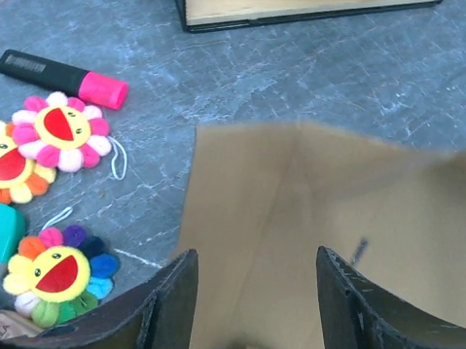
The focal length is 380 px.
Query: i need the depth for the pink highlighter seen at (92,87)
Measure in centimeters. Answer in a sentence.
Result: The z-distance from the camera to the pink highlighter seen at (92,87) is 31 cm.
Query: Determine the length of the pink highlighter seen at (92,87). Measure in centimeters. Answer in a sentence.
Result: Tip to tip, the pink highlighter seen at (92,87) measures about 11 cm.
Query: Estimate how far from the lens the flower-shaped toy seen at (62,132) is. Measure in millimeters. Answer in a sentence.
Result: In this image, the depth of the flower-shaped toy seen at (62,132) is roughly 292 mm.
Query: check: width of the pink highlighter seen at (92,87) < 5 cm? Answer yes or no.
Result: yes
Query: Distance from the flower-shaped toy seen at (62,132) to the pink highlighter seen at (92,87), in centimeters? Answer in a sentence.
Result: The straight-line distance between the pink highlighter seen at (92,87) and the flower-shaped toy seen at (62,132) is 5 cm.
